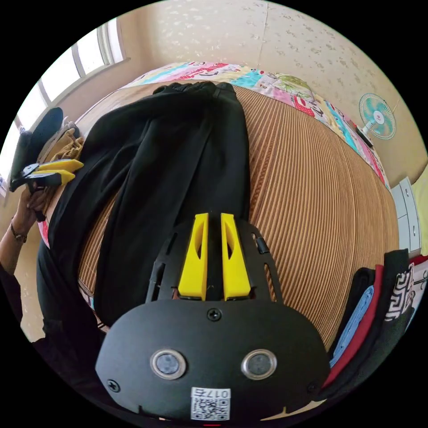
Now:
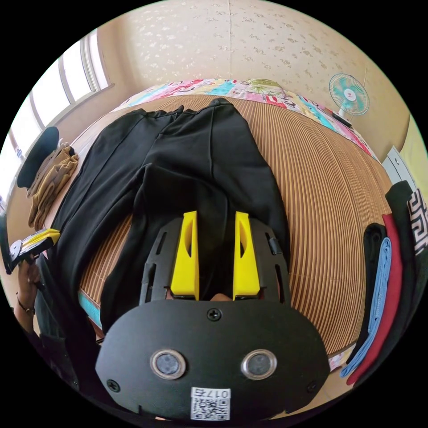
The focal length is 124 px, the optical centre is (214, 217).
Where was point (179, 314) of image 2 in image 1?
on the gripper
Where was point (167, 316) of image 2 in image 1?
on the gripper
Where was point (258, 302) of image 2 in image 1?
on the gripper
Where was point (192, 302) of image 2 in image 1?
on the gripper
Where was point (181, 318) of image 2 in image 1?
on the gripper
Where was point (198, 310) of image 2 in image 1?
on the gripper
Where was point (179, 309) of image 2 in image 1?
on the gripper
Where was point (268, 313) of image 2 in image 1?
on the gripper
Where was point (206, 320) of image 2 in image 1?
on the gripper
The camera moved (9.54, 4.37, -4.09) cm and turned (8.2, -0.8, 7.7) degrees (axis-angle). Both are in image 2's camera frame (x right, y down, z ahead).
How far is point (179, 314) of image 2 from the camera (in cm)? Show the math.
In image 1: it moves with the camera, so can't triangulate
Depth by eye ≈ 4.3 cm
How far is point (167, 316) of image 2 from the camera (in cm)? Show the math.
In image 1: it moves with the camera, so can't triangulate
Depth by eye ≈ 4.2 cm
